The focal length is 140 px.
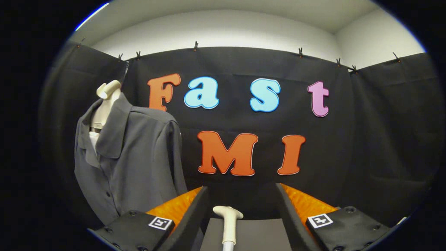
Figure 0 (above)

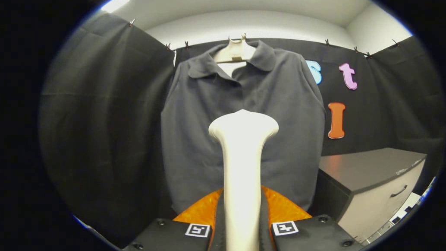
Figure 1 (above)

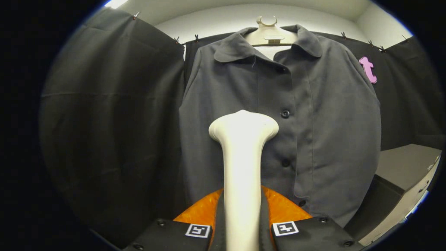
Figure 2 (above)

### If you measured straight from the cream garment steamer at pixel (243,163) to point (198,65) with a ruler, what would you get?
0.291 metres

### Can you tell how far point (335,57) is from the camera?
0.216 metres

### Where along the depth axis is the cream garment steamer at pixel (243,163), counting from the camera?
0.125 metres

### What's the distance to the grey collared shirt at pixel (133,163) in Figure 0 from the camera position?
0.241 metres

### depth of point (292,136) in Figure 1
0.308 metres

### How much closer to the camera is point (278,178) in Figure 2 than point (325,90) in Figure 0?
0.625 metres

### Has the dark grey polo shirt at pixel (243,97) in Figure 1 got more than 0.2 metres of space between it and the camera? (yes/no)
Yes

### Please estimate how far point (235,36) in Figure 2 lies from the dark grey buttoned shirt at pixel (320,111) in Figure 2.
0.277 metres

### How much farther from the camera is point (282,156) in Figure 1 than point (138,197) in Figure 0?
0.080 metres

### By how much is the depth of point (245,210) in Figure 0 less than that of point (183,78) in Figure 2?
0.244 metres

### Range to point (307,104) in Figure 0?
0.868 metres

